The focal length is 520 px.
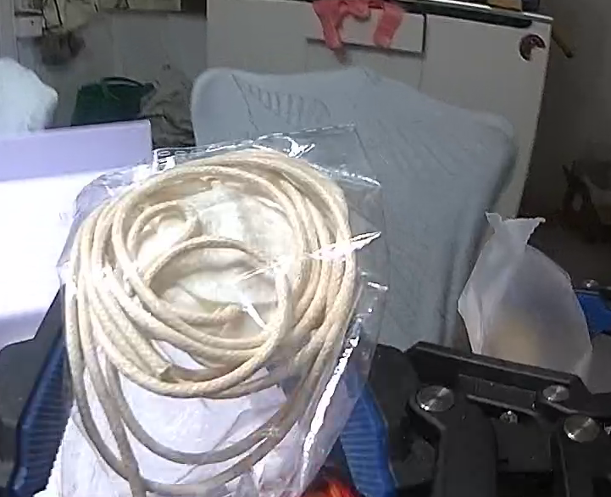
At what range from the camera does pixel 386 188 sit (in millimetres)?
665

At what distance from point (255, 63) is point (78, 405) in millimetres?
1761

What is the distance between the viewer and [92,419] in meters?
0.089

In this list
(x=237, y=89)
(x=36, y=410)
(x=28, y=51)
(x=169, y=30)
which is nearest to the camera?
(x=36, y=410)

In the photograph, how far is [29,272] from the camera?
1.457 feet

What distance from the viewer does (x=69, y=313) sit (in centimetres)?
9.3

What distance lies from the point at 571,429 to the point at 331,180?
0.248 ft

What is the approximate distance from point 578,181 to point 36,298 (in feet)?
8.176

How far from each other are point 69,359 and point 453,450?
0.231 feet

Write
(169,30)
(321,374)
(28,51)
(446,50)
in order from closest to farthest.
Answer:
(321,374) → (446,50) → (28,51) → (169,30)

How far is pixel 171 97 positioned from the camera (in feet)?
6.892

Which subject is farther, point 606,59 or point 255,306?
point 606,59

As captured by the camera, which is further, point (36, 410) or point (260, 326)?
point (260, 326)

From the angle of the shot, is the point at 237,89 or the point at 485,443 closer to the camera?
the point at 485,443

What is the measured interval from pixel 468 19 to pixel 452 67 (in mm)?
153

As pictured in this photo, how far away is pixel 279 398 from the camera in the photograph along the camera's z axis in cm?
9.9

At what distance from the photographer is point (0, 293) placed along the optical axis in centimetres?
41.6

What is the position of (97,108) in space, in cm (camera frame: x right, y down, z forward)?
(-86.2, -57.6, 199.2)

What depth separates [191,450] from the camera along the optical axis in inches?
3.67

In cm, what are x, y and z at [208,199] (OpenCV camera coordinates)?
(-2.2, -1.1, 11.5)

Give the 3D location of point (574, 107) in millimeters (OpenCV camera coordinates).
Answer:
(1383, -629, 2305)

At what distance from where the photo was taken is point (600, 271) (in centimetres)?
203.7

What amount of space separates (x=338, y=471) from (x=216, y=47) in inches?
65.42
